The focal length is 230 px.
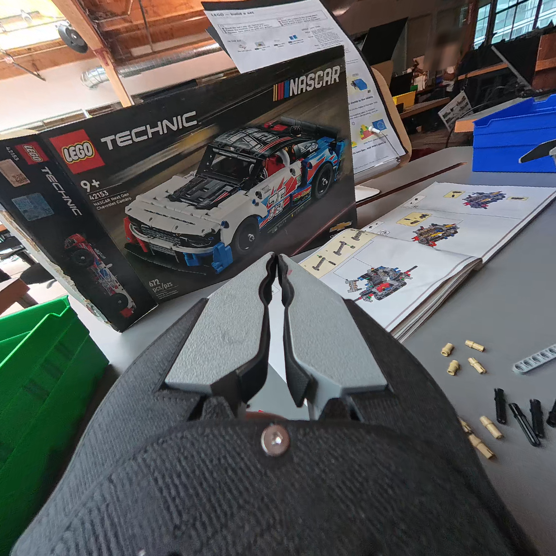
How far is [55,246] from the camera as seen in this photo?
11.35 inches

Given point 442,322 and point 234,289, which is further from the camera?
point 442,322

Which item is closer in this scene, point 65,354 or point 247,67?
point 65,354

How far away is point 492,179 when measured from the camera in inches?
18.48

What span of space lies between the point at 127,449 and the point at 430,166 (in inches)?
32.51

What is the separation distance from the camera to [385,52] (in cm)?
158.6

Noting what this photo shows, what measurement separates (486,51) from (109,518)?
4320 millimetres

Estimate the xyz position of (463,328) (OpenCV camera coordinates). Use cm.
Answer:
(17.4, 4.7, 21.9)

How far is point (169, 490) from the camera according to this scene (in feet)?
0.141

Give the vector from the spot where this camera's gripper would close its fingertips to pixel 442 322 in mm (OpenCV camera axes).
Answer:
(163, 59, 78)

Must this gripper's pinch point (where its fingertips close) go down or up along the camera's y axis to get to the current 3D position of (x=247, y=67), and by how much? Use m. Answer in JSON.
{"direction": "up", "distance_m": 0.399}

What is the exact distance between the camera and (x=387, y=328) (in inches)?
8.88

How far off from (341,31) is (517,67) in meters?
0.582

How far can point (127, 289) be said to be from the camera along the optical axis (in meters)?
0.359

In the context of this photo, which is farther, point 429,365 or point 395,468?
point 429,365

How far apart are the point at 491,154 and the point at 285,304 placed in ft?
2.099

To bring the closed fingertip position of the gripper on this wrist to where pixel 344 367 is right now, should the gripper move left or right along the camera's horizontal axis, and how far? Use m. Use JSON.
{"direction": "right", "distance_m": 0.020}

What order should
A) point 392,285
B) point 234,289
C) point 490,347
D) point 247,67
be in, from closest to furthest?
point 234,289
point 490,347
point 392,285
point 247,67

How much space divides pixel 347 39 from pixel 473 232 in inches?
20.71

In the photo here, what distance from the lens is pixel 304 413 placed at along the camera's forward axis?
0.192 m

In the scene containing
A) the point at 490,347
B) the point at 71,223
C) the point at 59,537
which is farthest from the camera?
the point at 71,223

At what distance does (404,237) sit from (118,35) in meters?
7.201

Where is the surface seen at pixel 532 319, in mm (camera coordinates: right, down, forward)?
(227, 37, 208)

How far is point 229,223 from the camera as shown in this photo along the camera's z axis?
370 millimetres

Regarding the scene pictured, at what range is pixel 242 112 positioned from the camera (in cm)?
30.5

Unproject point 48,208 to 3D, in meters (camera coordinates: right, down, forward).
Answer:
(-0.275, -0.083, 0.279)

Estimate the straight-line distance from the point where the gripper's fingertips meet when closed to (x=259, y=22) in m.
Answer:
0.633
